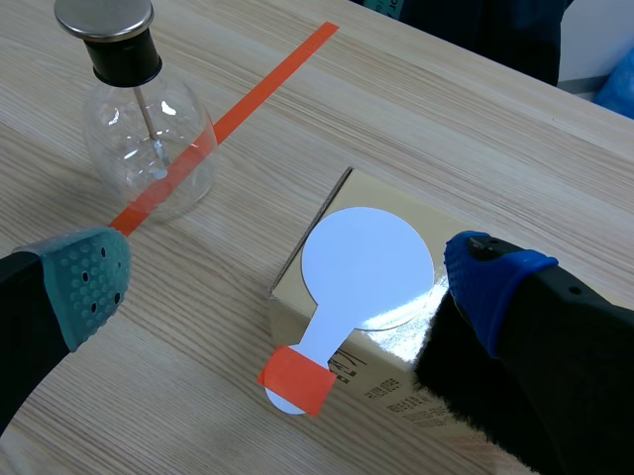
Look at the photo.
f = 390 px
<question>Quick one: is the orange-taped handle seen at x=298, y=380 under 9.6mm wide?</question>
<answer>No.</answer>
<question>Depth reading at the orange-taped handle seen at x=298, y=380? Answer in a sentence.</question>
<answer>The photo places the orange-taped handle seen at x=298, y=380 at a depth of 171mm.</answer>
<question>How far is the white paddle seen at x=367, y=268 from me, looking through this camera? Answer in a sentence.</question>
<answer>The distance between the camera and the white paddle seen at x=367, y=268 comes out to 201mm.</answer>
